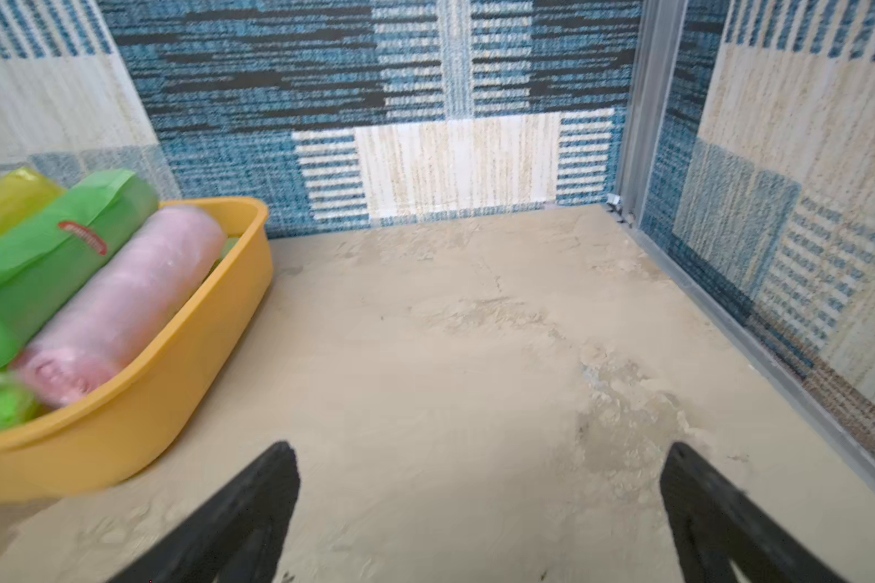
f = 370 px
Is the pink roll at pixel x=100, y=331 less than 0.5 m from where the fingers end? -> yes
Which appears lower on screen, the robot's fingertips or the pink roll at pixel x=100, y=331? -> the robot's fingertips
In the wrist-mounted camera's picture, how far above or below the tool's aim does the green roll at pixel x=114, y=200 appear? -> up: 0.010 m
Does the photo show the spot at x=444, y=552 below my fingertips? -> yes
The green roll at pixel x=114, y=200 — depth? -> 0.253 m
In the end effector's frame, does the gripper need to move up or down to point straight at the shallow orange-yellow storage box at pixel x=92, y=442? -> down
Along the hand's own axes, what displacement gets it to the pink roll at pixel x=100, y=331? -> left: 0.205 m, then down: 0.033 m, then forward: 0.099 m
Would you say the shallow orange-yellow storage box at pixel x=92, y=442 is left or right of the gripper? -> left
